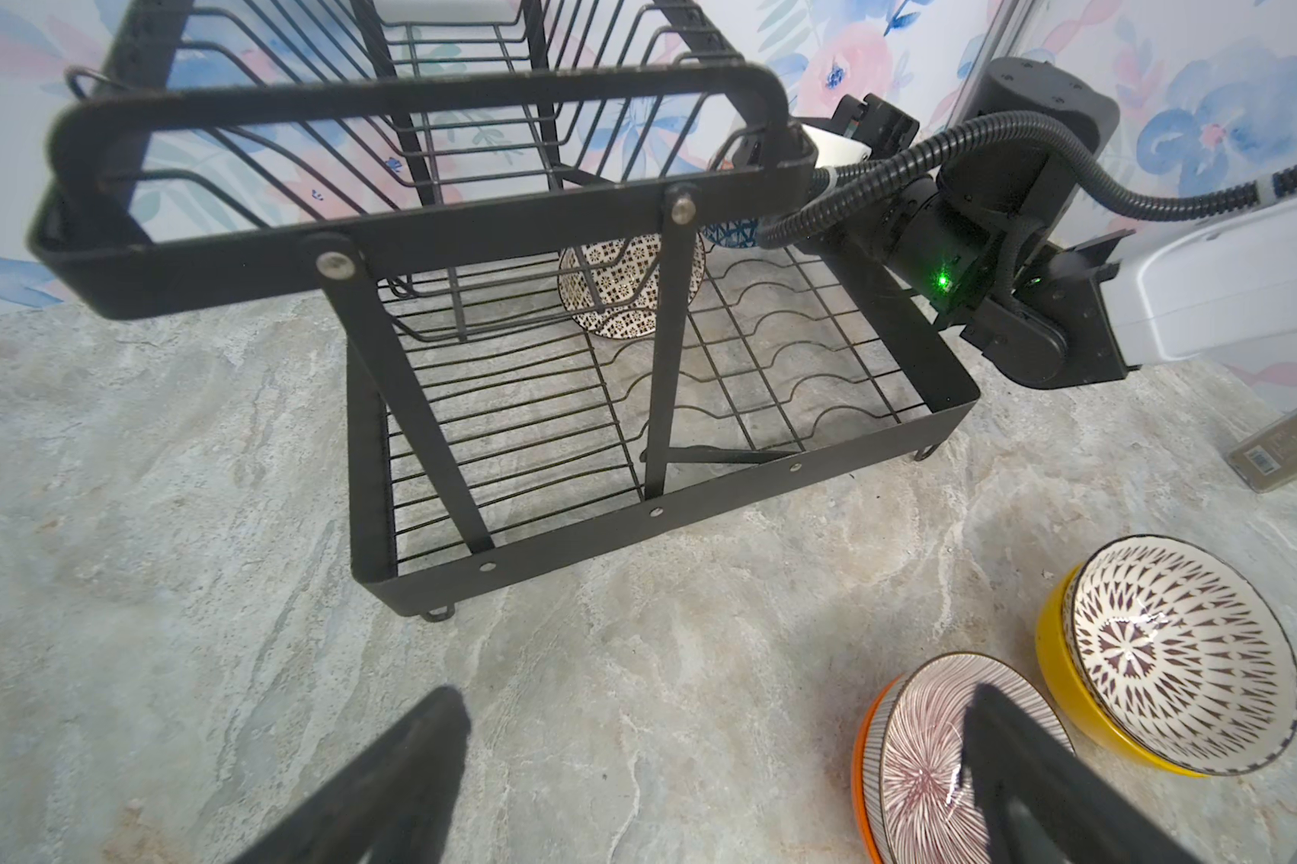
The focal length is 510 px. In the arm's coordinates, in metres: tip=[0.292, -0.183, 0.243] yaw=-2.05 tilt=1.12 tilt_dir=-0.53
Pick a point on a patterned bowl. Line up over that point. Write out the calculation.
Patterned bowl: at (1172, 630)
Spot straight below the gripper: (660, 796)
Offset right in the picture ≈ 0.313 m
Offset up in the picture ≈ 0.076 m
Picture right, in the arm's axes = (cos(yaw), sin(yaw)) = (cos(-2.05), sin(-2.05)) = (-0.461, -0.887)
Picture up, in the arm's axes = (-sin(yaw), cos(yaw)) = (0.887, -0.461)
Move = offset right × picture right + offset up × picture up = 0.313 × (-0.461, -0.887) + 0.076 × (0.887, -0.461) = (-0.077, -0.313) m
Goal = tip + move = (0.292, -0.183) + (-0.077, -0.313) = (0.215, -0.496) m
Length of the move = √((-0.077)² + (-0.313)²) = 0.322 m
Already lined up (within 0.02 m)? 0.322 ≥ 0.02, so no
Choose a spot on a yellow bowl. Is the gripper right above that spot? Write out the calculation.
Yellow bowl: at (1055, 659)
Spot straight below the gripper: (660, 796)
Offset right in the picture ≈ 0.225 m
Offset up in the picture ≈ 0.059 m
Picture right, in the arm's axes = (cos(yaw), sin(yaw)) = (cos(-2.05), sin(-2.05)) = (-0.461, -0.887)
Picture up, in the arm's axes = (-sin(yaw), cos(yaw)) = (0.887, -0.461)
Move = offset right × picture right + offset up × picture up = 0.225 × (-0.461, -0.887) + 0.059 × (0.887, -0.461) = (-0.051, -0.227) m
Goal = tip + move = (0.292, -0.183) + (-0.051, -0.227) = (0.241, -0.410) m
Length of the move = √((-0.051)² + (-0.227)²) = 0.233 m
Lined up (within 0.02 m)? 0.233 ≥ 0.02, so no
